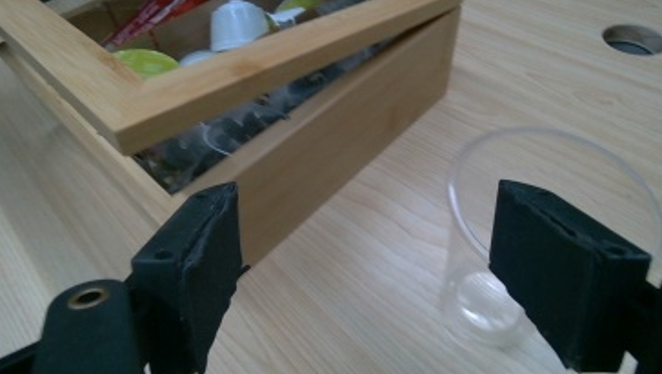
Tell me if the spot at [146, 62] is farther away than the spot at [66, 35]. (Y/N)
Y
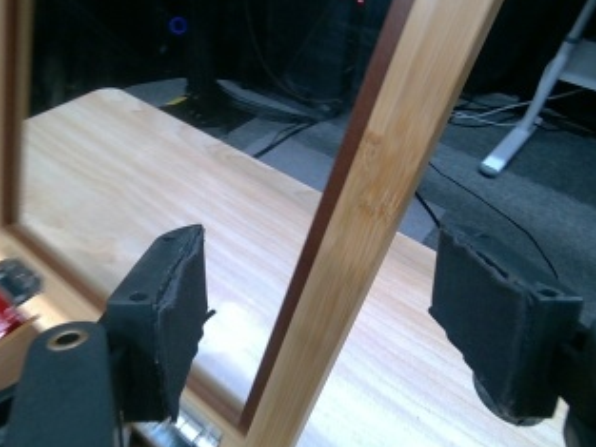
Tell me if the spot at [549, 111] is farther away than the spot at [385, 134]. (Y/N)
Y
